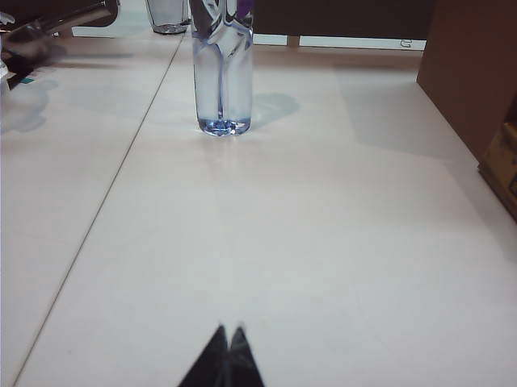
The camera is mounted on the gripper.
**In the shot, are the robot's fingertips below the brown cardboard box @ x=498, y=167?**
Yes.

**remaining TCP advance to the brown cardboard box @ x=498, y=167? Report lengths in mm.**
252 mm.

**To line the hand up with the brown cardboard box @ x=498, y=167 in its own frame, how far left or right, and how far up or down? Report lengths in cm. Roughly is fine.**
22 cm right and 7 cm down.

